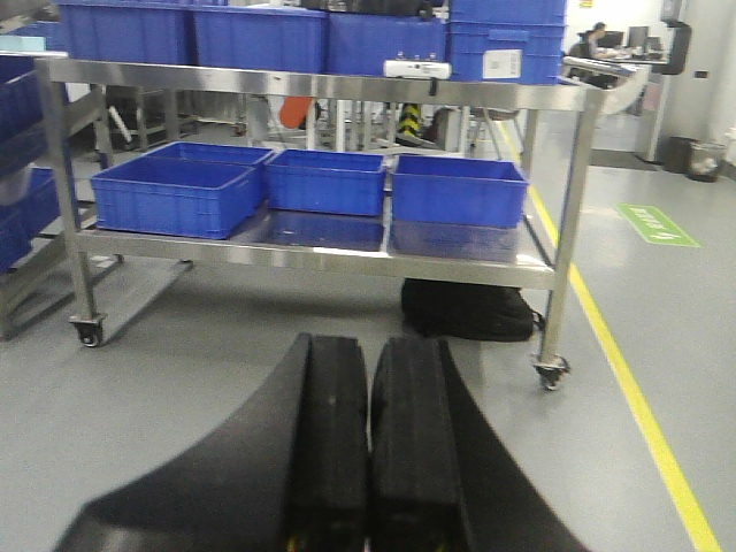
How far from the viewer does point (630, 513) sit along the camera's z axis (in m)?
1.340

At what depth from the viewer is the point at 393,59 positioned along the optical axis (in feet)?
4.806

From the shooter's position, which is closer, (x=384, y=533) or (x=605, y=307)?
(x=384, y=533)

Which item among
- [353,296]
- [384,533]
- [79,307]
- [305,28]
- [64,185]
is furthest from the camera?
[353,296]

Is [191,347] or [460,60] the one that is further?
[191,347]

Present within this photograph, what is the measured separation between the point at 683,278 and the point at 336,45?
2168mm

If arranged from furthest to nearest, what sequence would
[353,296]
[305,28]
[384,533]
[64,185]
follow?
[353,296], [64,185], [305,28], [384,533]

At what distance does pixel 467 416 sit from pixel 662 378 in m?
2.095

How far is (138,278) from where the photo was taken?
235.0 centimetres

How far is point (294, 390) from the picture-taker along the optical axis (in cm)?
9.1

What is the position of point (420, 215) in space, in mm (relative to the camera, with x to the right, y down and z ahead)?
(190, -107, 1780)

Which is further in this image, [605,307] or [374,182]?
[605,307]

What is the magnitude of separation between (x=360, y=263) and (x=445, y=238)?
28.6cm

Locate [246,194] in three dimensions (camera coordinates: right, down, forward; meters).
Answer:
(-0.350, -0.169, 1.752)

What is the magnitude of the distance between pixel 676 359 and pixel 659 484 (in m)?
0.720

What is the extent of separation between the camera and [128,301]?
2167 millimetres

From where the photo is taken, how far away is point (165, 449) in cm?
146.1

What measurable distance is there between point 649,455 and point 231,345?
128.3 cm

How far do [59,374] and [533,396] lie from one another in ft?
4.735

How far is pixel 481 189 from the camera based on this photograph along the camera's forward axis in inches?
67.29

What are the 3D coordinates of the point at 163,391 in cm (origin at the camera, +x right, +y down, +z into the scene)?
(-57.4, 41.7, 166.8)

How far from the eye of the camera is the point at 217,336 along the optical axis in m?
1.971

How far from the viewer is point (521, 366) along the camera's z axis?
6.173 ft
